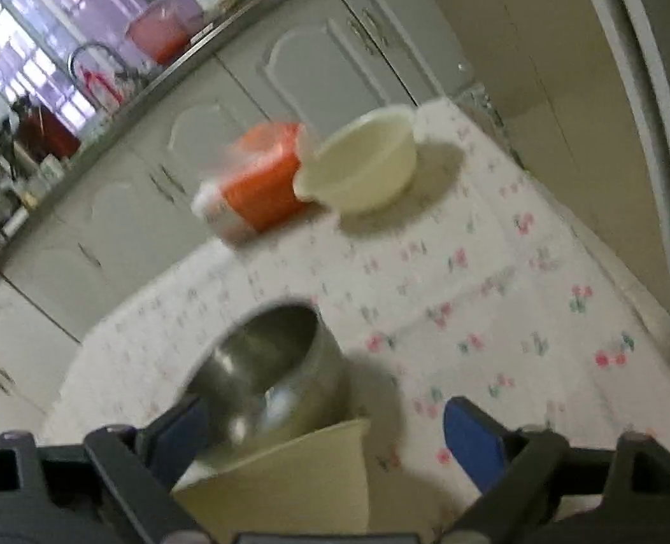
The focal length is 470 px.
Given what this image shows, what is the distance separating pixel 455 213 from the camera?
0.928 ft

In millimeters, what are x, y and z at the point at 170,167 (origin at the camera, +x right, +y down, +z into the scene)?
(-478, -308, 1311)

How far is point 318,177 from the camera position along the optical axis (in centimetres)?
36.9

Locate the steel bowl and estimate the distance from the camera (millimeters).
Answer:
(265, 368), 209 millimeters

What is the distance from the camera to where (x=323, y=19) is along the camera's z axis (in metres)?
1.130

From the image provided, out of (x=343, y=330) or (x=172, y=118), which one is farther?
(x=172, y=118)

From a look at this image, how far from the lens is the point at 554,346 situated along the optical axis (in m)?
0.172

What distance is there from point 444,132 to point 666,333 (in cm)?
51.4

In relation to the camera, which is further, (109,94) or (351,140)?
(109,94)

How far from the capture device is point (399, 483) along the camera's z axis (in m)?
0.171

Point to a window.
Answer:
[62,6]

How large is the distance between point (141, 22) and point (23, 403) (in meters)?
1.352

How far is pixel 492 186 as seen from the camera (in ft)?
0.914

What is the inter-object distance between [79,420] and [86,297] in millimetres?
1274

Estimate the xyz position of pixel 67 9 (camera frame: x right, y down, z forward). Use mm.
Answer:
(-1053, -1062, 1466)

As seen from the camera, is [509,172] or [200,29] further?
[200,29]

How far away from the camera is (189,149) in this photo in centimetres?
129.0

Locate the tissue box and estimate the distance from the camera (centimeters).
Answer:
(260,191), 40.3 centimeters

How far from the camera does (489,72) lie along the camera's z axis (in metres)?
0.871

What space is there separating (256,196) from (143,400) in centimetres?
19.7
